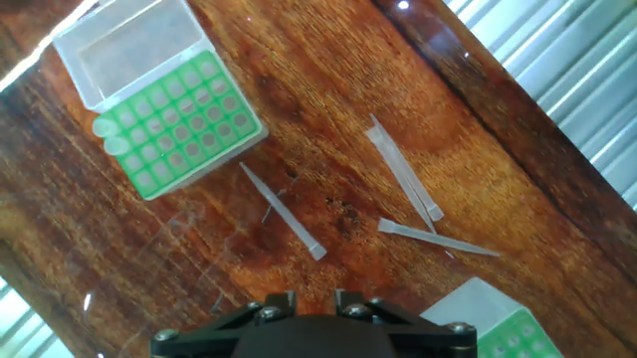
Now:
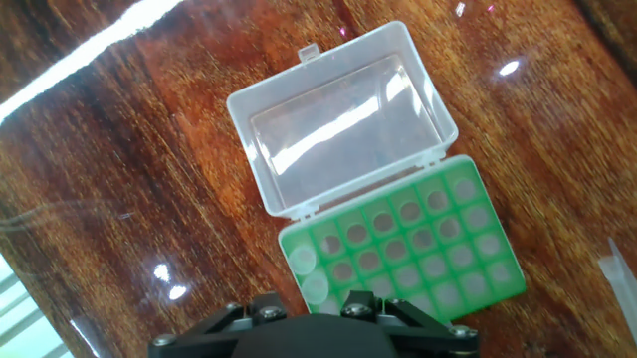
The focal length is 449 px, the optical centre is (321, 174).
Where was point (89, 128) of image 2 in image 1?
out of view
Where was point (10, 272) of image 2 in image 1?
out of view
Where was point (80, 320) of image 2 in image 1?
out of view
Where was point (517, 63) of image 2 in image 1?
out of view
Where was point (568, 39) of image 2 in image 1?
out of view
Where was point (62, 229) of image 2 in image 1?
out of view
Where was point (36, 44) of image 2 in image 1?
out of view
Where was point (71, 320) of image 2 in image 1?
out of view
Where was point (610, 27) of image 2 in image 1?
out of view
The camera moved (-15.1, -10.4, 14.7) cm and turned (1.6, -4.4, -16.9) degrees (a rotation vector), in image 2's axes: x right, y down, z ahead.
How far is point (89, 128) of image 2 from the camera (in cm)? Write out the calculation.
Same point in image 1: out of view, so can't triangulate
Depth by eye: about 40.7 cm
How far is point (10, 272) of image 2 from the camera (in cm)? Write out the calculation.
Same point in image 1: out of view, so can't triangulate
Depth by eye: about 41.5 cm
